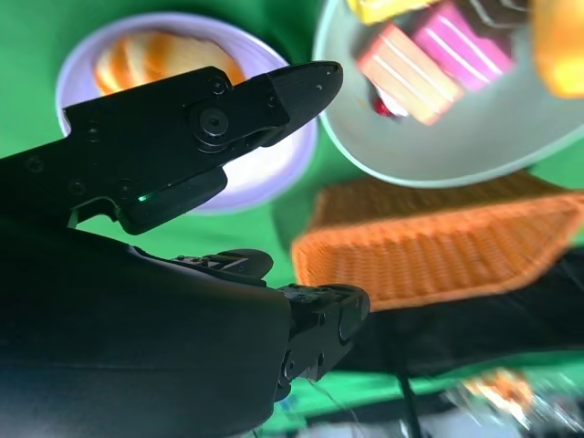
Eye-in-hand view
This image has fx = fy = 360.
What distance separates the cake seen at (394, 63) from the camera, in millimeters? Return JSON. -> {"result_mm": 236}
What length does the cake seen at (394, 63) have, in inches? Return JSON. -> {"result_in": 3}
